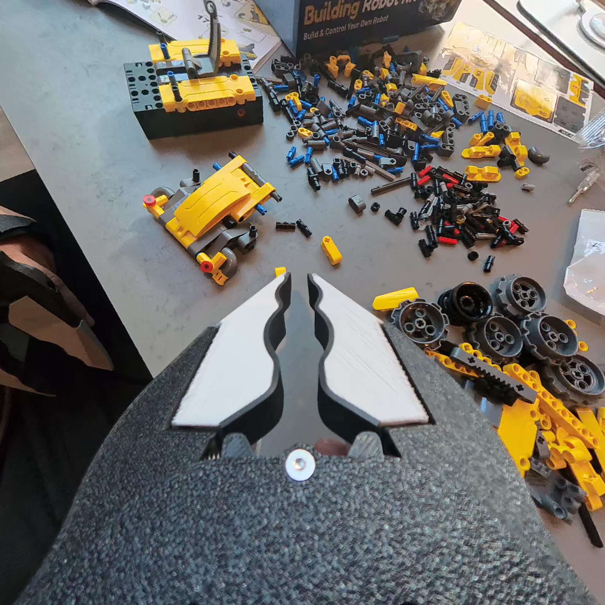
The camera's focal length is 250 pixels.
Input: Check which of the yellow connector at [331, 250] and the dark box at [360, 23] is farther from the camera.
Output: The dark box, by depth.
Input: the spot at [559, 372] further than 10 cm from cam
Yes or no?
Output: Yes.
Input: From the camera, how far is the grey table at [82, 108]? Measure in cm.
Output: That's 22 cm.
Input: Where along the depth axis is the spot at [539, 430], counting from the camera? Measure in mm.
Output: I'd estimate 176 mm.
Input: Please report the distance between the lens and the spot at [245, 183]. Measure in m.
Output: Roughly 0.19 m from the viewpoint.
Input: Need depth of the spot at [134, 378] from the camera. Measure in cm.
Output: It's roughly 28 cm from the lens.
